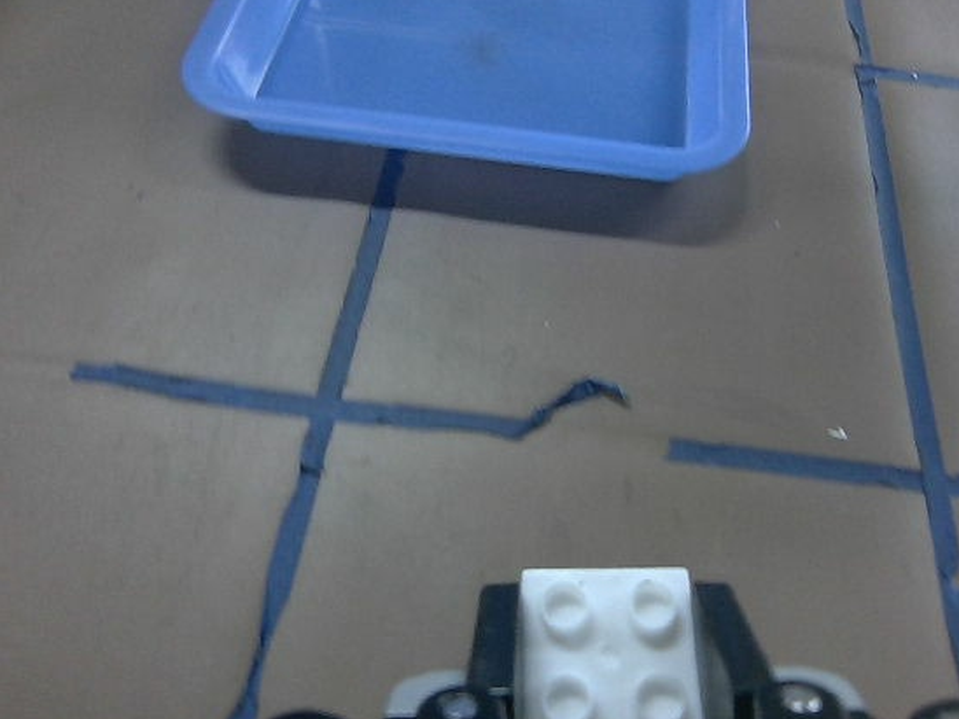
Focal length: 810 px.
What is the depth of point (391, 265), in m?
0.358
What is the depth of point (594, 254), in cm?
36.6
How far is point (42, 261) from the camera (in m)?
0.351
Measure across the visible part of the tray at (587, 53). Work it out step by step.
True size ≈ 26.4 cm
Edge pixels: (188, 51), (746, 51)
Size in pixels = 746 - 188 = 558 px
